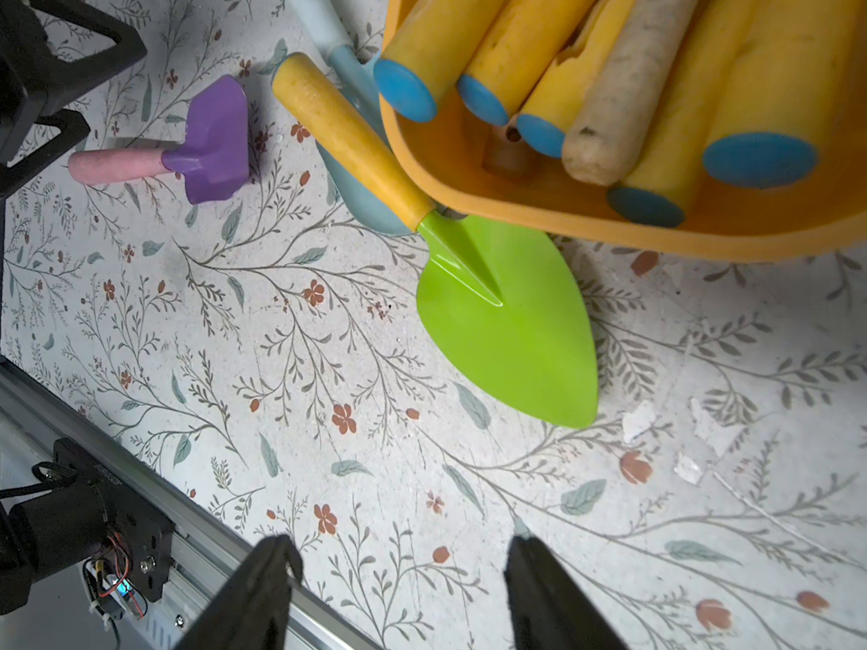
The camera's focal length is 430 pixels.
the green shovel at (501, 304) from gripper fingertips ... 0.13 m
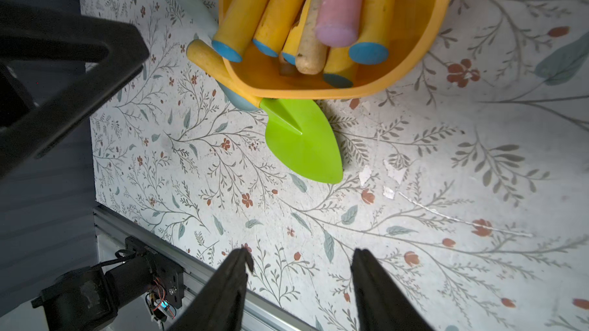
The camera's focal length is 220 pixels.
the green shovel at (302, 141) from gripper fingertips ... 0.14 m
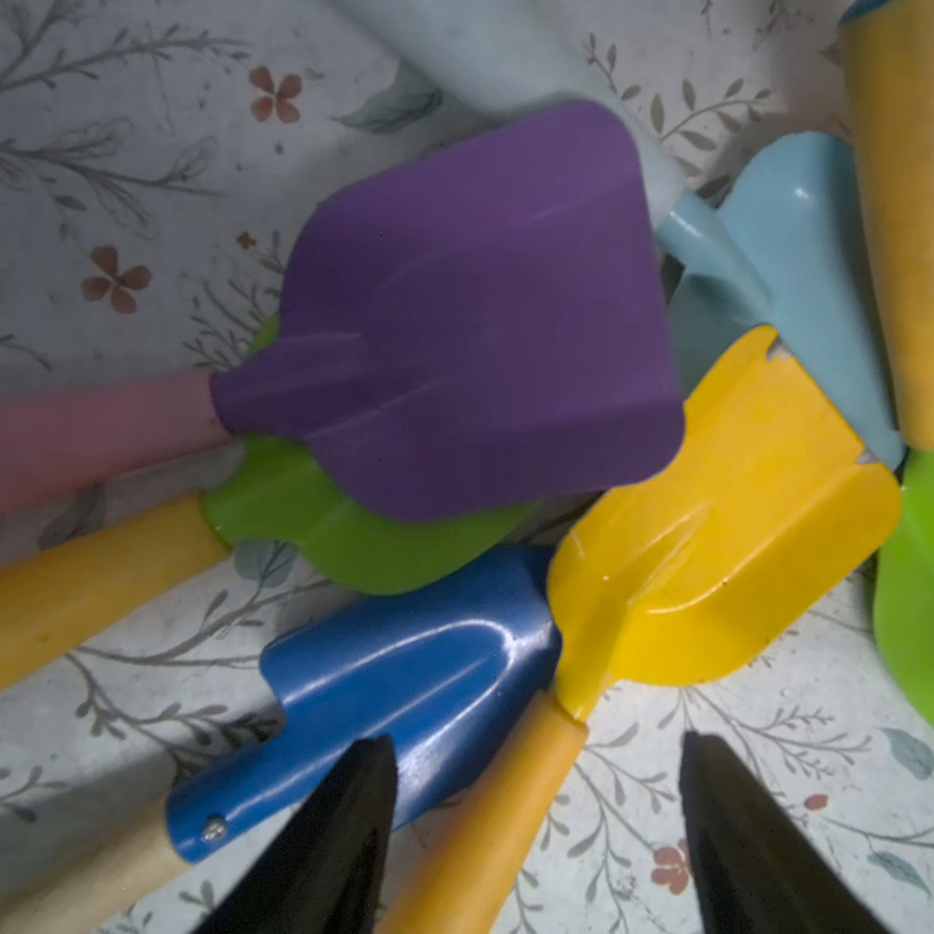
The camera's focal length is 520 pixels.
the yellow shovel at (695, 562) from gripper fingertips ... 0.06 m
